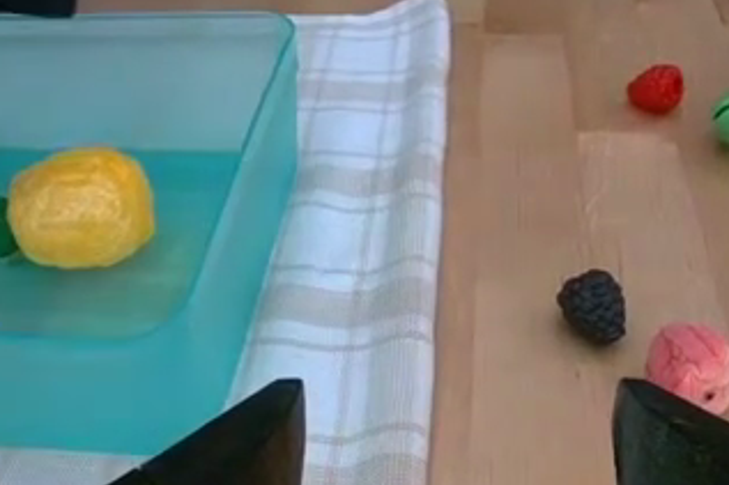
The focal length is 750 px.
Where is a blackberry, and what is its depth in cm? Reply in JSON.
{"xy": [589, 304], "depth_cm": 26.3}
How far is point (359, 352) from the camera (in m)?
0.267
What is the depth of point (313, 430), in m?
0.247
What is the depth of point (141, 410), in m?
0.220
